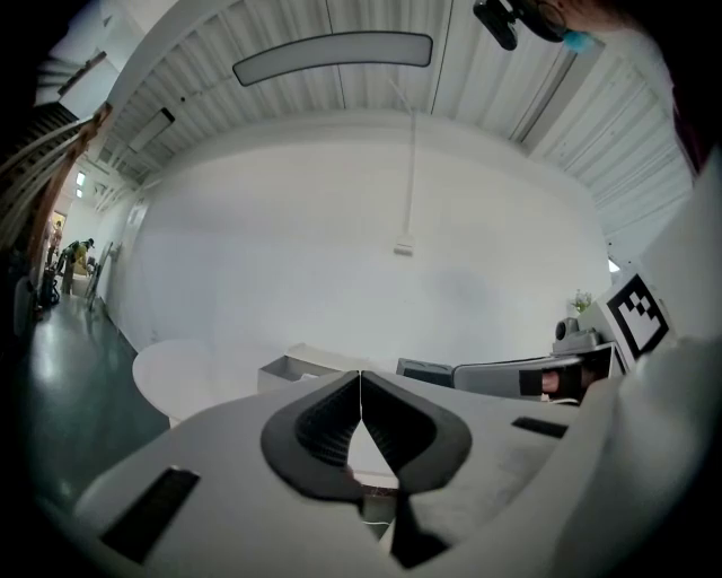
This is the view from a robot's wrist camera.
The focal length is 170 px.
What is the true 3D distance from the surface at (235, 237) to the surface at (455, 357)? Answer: 134.3 cm
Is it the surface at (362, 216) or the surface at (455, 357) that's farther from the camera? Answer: the surface at (362, 216)
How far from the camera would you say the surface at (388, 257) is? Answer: 77.9 cm
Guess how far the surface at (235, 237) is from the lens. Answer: 86.2 cm
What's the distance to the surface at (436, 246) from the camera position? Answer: 77.5 cm
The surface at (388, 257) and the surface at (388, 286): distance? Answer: 13.4 cm
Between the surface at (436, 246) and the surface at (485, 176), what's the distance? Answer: 67.0 cm
